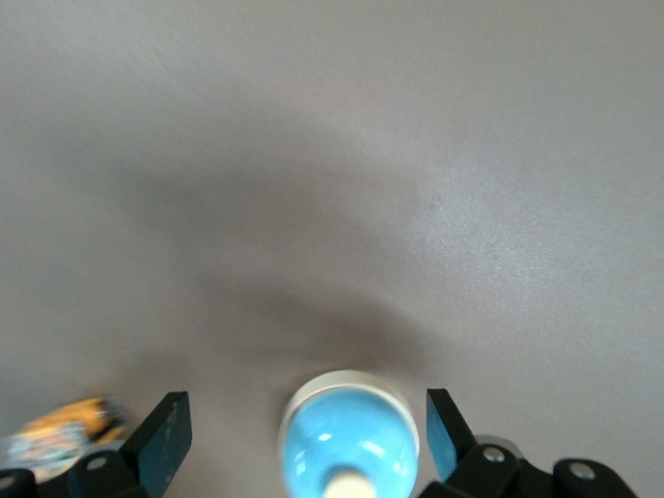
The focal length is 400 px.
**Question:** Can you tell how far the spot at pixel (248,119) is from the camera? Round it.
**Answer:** 7 in, roughly.

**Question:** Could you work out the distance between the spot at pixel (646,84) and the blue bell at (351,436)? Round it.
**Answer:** 7 in

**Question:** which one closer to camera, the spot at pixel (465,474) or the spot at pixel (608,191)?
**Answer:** The spot at pixel (465,474) is in front.

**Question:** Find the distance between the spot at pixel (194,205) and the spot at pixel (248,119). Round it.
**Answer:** 2 in

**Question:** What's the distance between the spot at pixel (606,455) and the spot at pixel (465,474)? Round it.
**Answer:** ~5 in

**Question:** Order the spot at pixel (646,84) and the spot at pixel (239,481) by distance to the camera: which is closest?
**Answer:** The spot at pixel (646,84) is the nearer one.

